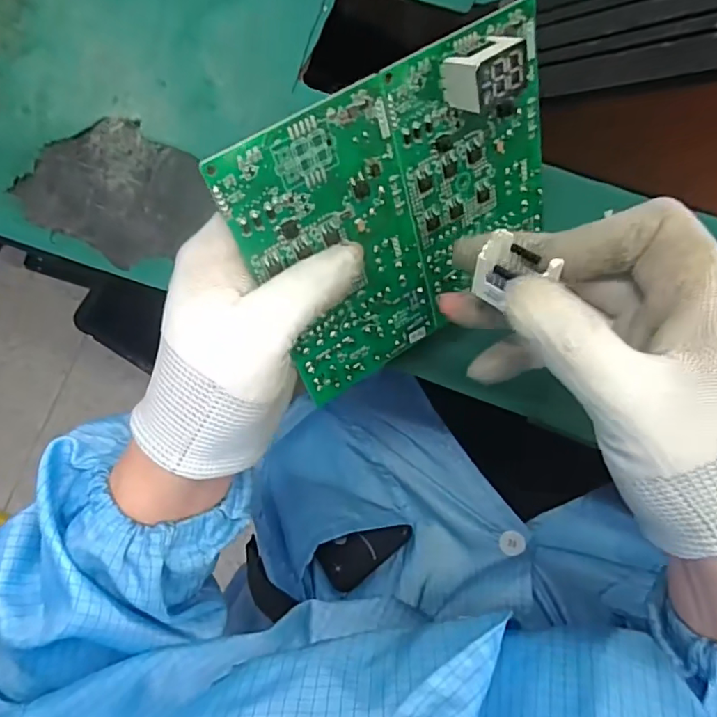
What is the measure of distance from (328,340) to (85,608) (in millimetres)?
157

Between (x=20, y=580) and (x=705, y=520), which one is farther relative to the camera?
(x=20, y=580)

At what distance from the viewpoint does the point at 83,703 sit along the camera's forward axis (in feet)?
0.690

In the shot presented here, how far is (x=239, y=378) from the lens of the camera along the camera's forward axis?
0.206 metres

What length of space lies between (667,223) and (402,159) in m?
0.108

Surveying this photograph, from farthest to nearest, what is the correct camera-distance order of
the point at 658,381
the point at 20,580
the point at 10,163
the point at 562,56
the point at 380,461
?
the point at 380,461 → the point at 10,163 → the point at 562,56 → the point at 20,580 → the point at 658,381

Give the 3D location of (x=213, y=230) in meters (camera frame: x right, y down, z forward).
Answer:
(-0.058, -0.051, 0.217)

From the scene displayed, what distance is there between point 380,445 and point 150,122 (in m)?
0.300

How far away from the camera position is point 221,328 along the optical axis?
0.211 metres

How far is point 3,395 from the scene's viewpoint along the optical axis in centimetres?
112.6

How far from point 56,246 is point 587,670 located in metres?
0.372

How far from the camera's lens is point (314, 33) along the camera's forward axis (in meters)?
0.362

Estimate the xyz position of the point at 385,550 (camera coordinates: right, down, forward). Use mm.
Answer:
(21, 149, 415)

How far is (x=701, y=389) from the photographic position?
0.579ft

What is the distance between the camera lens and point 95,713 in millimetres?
215

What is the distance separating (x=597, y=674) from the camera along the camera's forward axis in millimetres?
213

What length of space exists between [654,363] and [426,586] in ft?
0.899

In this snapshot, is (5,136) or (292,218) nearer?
(292,218)

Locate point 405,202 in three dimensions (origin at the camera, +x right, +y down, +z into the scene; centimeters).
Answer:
(2.1, -7.1, 24.9)

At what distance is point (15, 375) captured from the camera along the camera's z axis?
44.31 inches

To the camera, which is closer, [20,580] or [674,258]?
[674,258]

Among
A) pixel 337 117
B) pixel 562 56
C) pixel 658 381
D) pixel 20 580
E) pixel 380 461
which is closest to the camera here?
pixel 658 381
